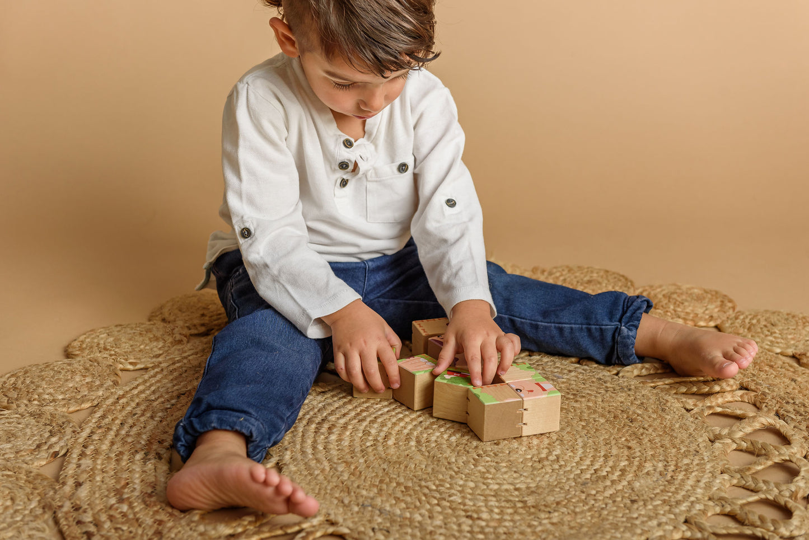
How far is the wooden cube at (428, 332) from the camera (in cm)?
114.9
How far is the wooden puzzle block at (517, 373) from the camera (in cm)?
99.7
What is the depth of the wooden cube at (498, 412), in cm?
93.4
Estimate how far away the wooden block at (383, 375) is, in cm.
105.8
